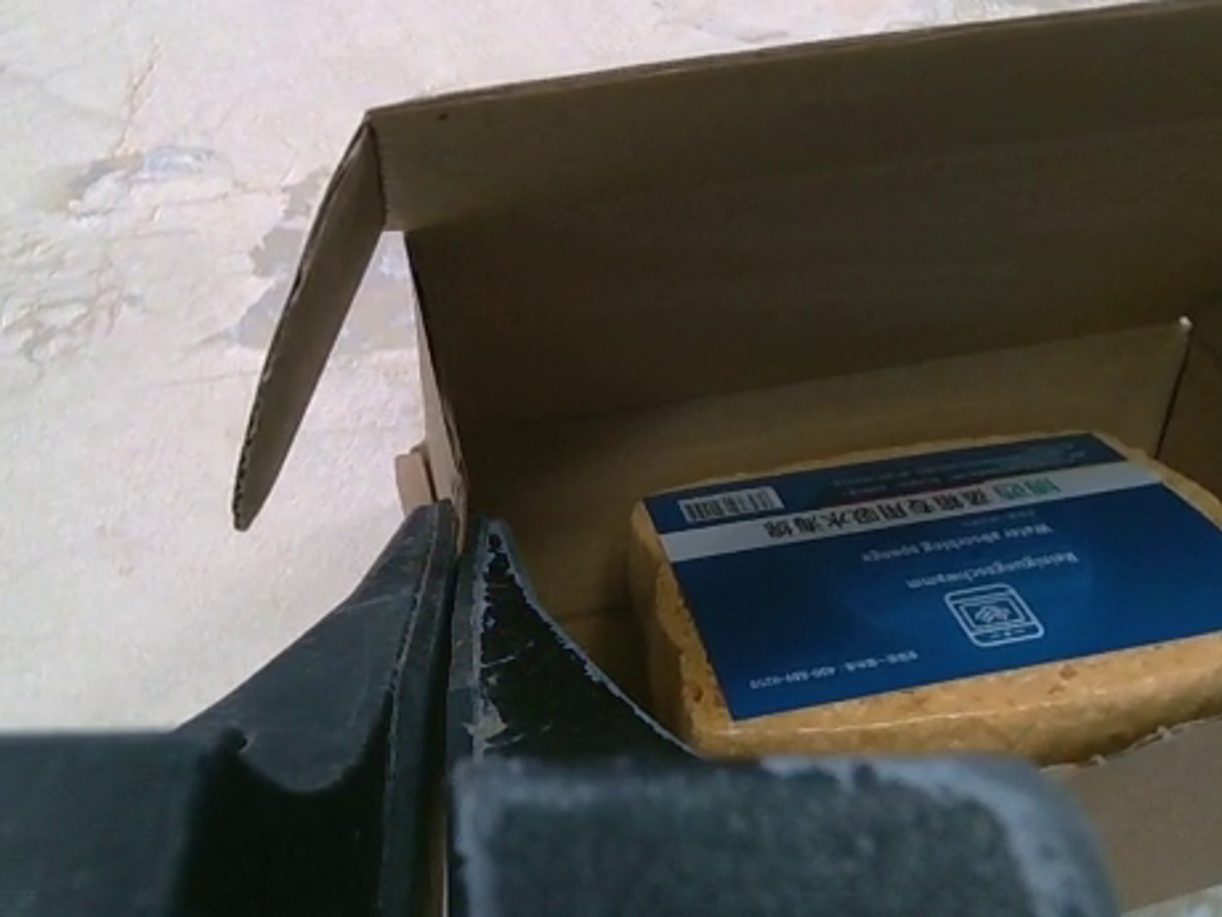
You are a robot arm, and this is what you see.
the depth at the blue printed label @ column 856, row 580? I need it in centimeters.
Approx. 19.4 cm.
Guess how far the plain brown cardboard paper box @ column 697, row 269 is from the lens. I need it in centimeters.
Approx. 16.5 cm.
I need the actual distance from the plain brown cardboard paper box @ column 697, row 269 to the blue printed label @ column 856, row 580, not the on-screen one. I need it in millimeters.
Approx. 72 mm.
